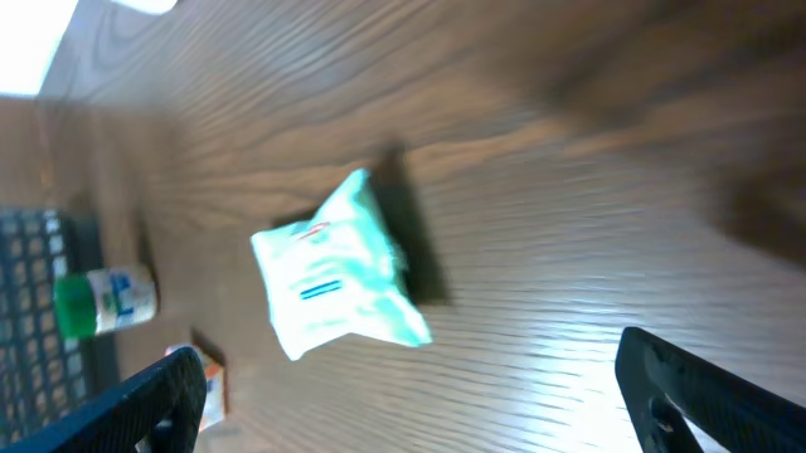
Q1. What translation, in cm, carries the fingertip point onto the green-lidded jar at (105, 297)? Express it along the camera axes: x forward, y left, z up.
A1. (32.5, 30.5, -4.1)

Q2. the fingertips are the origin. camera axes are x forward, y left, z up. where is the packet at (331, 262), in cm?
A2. (10.3, 3.2, 1.7)

